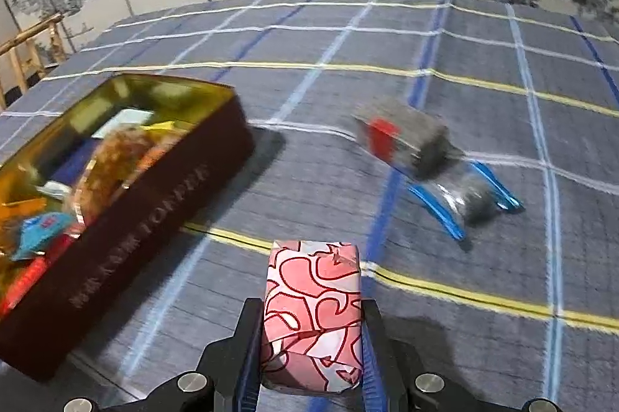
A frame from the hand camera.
Of the plaid tablecloth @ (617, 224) and the pink-and-white patterned snack block, which has the smaller depth? Tell me briefly.
The pink-and-white patterned snack block is nearer the lens.

Jaw opening for the pink-and-white patterned snack block? In centimeters, please. Tell me briefly.
It's about 2.9 cm across.

how far is the plaid tablecloth from the pink-and-white patterned snack block @ (312, 304) in real life
In centimeters, please. Tell me briefly.
The distance is about 20.8 cm.

